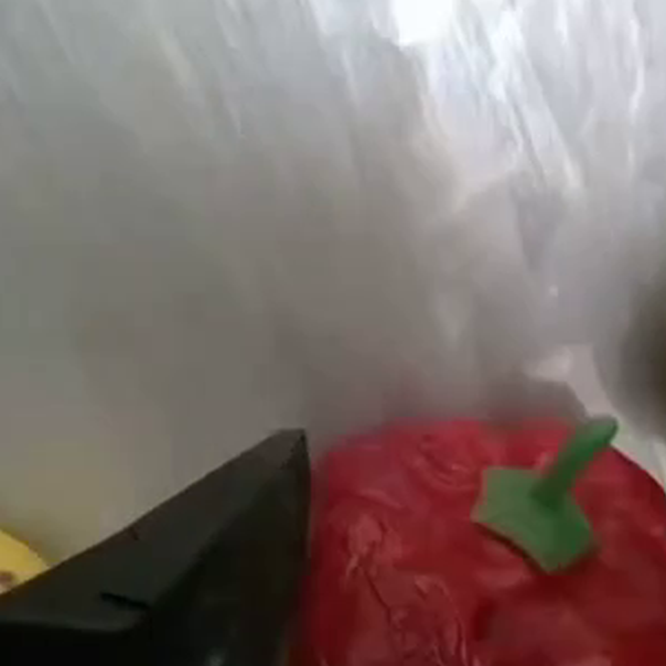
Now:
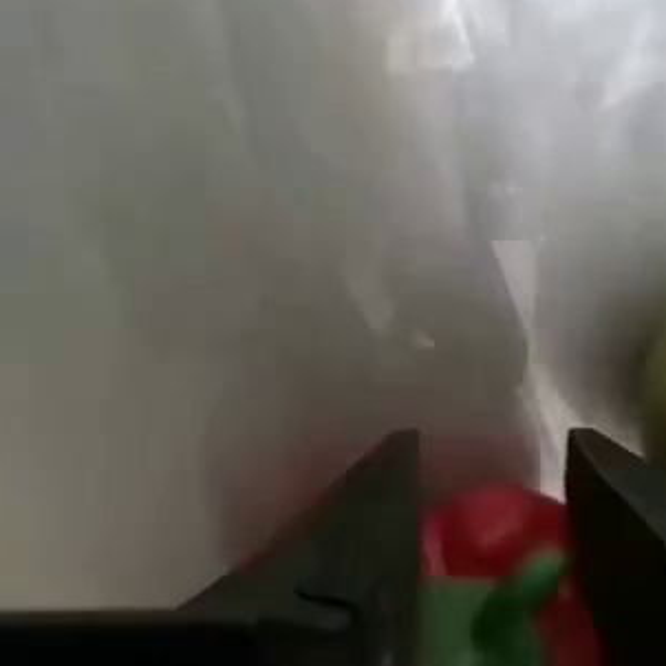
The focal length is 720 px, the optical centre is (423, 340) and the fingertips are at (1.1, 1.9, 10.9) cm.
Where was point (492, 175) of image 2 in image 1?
[530, 186]
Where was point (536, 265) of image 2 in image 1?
[576, 260]
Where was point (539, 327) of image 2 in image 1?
[584, 320]
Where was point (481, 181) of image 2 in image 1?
[520, 185]
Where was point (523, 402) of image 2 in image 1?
[570, 385]
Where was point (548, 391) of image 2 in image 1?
[597, 386]
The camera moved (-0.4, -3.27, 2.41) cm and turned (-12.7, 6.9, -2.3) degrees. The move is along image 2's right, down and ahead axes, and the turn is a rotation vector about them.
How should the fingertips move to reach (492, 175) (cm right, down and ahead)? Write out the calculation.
In image 1: (530, 186)
Lens distortion: small
With the camera's turn undone = (530, 186) rotated by (12.7, -6.9, 2.3) degrees = (457, 14)
Parallax in y = 14 - 175 = -161 px
Pixels from centre = 14 - 340 = -326 px
Depth = (focal length * move down - pixels from centre * move ahead) / parallax = (720 * (-3.27) - (-326) * 2.41) / (-161) = (-2354.4 - (-785.66)) / (-161) = -1568.74 / (-161) = 9.7 cm
Right of the camera = (x - centre x) * depth / focal length = (492 - 423) * 9.7 / 720 = 0.9 cm
Down from the camera = (y - centre y) * depth / focal length = (175 - 340) * 9.7 / 720 = -2.2 cm
Offset = (right, down, depth) - fingertips = (0.9, -2.2, 9.7) - (1.1, 1.9, 10.9) = (-0.2, -4.1, -1.2) cm
Would the fingertips close on that exact spot? no
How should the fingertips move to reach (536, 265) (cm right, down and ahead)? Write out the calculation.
In image 1: (576, 260)
Lens distortion: small
With the camera's turn undone = (576, 260) rotated by (12.7, -6.9, 2.3) degrees = (499, 99)
Parallax in y = 99 - 265 = -166 px
Pixels from centre = 99 - 340 = -241 px
Depth = (focal length * move down - pixels from centre * move ahead) / parallax = (720 * (-3.27) - (-241) * 2.41) / (-166) = (-2354.4 - (-580.81)) / (-166) = -1773.59 / (-166) = 10.7 cm
Right of the camera = (x - centre x) * depth / focal length = (536 - 423) * 10.7 / 720 = 1.7 cm
Down from the camera = (y - centre y) * depth / focal length = (265 - 340) * 10.7 / 720 = -1.1 cm
Offset = (right, down, depth) - fingertips = (1.7, -1.1, 10.7) - (1.1, 1.9, 10.9) = (0.6, -3.0, -0.2) cm
Would the fingertips close on that exact spot? no
